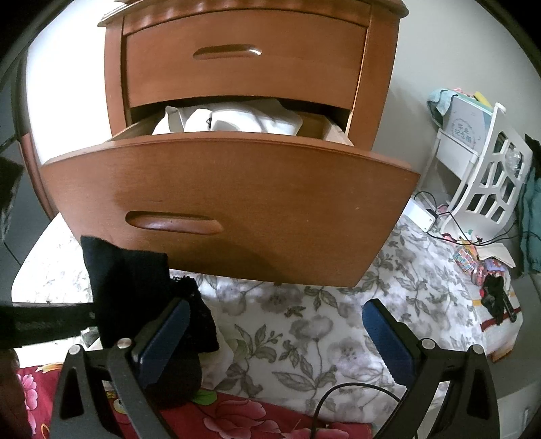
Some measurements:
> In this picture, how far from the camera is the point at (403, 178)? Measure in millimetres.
120 millimetres
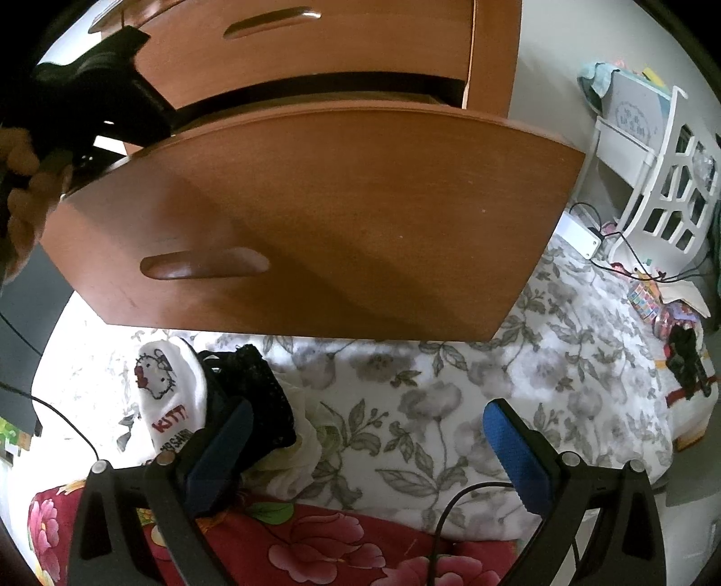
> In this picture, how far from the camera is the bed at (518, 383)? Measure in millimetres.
285 millimetres
